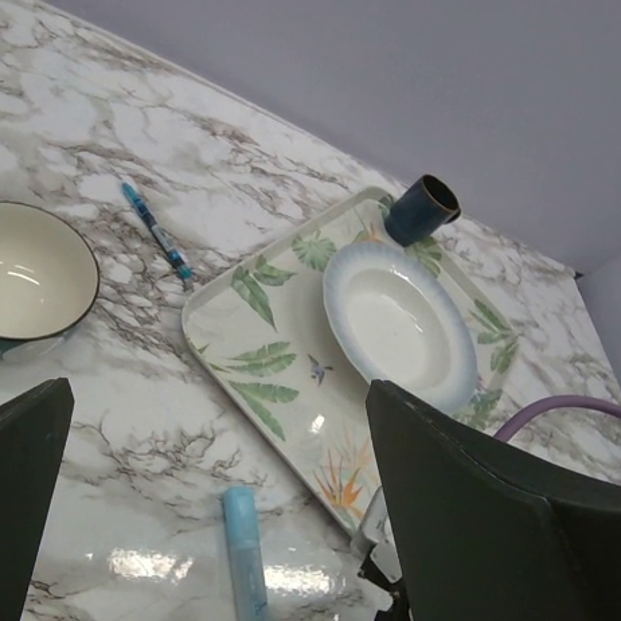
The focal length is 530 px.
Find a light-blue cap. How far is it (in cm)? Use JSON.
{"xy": [239, 507], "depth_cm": 39.8}
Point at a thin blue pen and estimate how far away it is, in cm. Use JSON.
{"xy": [176, 261], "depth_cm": 50.4}
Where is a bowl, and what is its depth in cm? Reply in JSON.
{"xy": [10, 274], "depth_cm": 38.6}
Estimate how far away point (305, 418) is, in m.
0.486
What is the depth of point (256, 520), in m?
0.404
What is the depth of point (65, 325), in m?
0.369
